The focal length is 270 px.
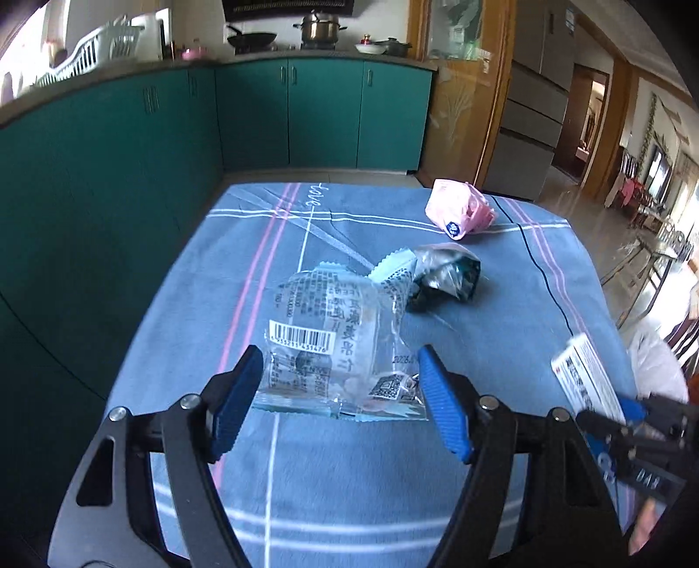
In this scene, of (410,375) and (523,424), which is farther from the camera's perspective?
(410,375)

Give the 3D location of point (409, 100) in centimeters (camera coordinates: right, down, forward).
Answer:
(42.9, -109.4, 132.0)

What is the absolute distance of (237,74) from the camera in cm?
110.5

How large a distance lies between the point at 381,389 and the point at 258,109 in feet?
5.400

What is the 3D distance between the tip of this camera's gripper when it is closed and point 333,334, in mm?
23

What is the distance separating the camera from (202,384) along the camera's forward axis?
16.2 centimetres

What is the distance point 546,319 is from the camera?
0.711ft

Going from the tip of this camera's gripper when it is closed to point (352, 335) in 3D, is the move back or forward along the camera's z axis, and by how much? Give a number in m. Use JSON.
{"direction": "back", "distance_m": 0.018}

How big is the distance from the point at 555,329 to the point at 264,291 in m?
0.292

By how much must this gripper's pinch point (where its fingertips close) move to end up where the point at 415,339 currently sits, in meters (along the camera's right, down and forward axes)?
(0.061, 0.011, 0.071)

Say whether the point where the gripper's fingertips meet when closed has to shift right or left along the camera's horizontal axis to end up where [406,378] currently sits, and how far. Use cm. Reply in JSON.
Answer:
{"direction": "right", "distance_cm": 3.0}

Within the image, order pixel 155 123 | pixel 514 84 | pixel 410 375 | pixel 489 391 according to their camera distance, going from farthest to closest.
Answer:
1. pixel 514 84
2. pixel 155 123
3. pixel 489 391
4. pixel 410 375

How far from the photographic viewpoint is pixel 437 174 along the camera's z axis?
144.6 cm

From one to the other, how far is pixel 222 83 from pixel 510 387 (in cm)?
174.0

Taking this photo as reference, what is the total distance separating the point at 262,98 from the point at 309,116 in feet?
0.999

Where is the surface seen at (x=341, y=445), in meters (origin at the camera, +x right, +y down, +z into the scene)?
(0.002, 0.100, 0.142)

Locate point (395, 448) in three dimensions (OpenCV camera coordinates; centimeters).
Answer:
(3.5, 10.4, 14.0)

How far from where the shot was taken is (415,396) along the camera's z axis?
0.112 meters

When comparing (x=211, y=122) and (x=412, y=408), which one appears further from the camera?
(x=211, y=122)

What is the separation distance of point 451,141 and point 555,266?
1264 mm

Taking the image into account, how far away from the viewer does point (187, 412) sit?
0.062 metres

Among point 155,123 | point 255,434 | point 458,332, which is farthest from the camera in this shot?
point 155,123

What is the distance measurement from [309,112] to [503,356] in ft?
5.215

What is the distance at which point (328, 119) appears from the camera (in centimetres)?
138.9

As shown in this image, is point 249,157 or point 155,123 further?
point 249,157

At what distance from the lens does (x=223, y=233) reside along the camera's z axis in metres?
0.290

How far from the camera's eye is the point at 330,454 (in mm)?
137
